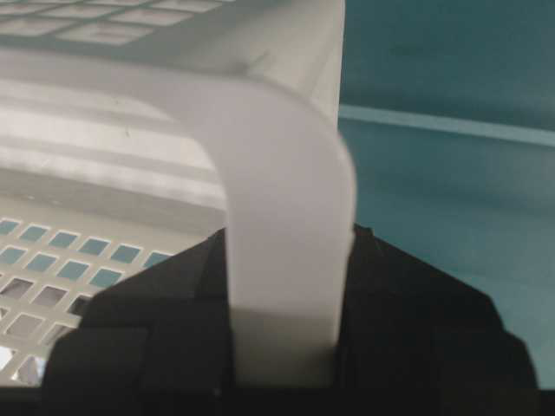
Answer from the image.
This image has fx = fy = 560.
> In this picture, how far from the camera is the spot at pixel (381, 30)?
around 48.4 centimetres
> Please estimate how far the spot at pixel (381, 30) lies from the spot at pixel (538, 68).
around 13.2 centimetres
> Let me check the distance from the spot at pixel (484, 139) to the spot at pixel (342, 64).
around 14.2 centimetres
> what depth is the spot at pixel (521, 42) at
around 45.7 centimetres
